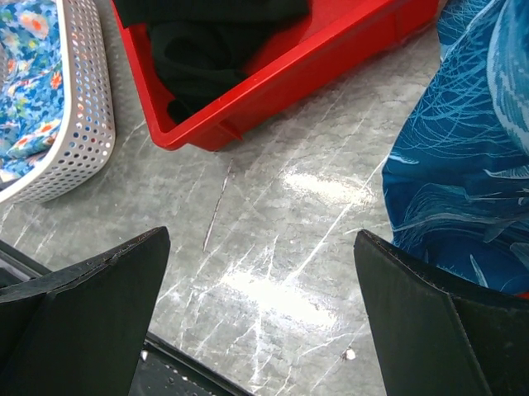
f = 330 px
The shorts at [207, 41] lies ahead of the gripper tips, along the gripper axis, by 0.232 m.
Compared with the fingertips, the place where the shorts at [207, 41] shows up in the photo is higher.
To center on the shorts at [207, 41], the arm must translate left.
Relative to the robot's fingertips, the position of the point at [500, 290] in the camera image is lower.
